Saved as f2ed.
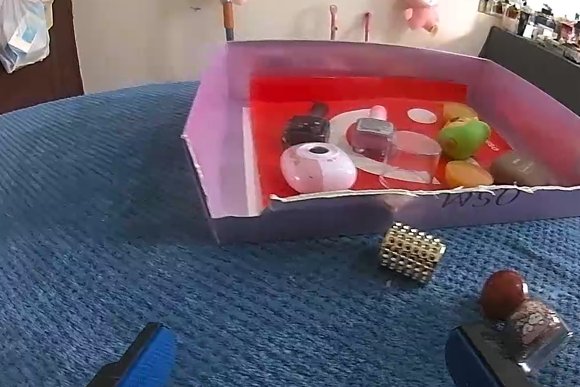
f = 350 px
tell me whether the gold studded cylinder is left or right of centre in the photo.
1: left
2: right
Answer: 2: right
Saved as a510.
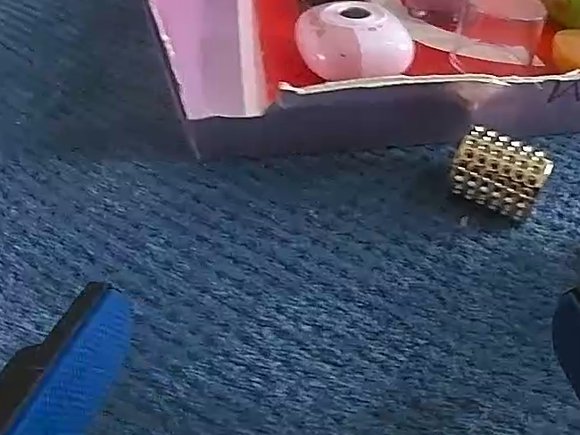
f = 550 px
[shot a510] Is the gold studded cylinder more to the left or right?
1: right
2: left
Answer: 1: right
